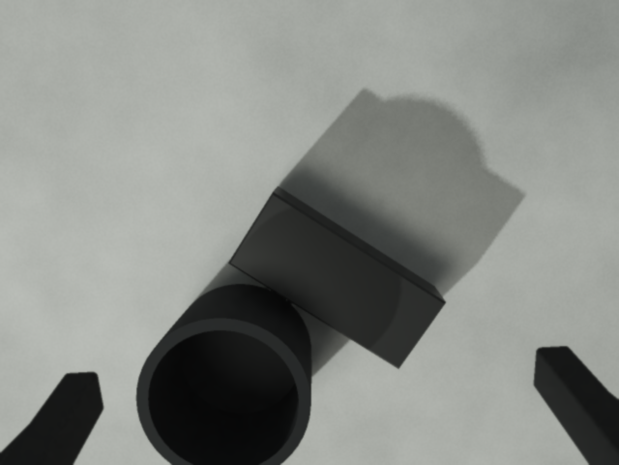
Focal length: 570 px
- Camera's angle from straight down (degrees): 10 degrees
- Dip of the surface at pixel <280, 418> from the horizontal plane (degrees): 89 degrees
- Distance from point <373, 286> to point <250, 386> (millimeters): 66 mm
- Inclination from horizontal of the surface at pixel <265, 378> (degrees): 0 degrees
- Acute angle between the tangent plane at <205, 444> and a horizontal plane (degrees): 89 degrees
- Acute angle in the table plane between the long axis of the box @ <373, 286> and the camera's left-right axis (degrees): 33 degrees
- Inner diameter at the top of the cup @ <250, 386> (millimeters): 48 mm
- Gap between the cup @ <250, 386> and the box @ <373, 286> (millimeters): 6 mm
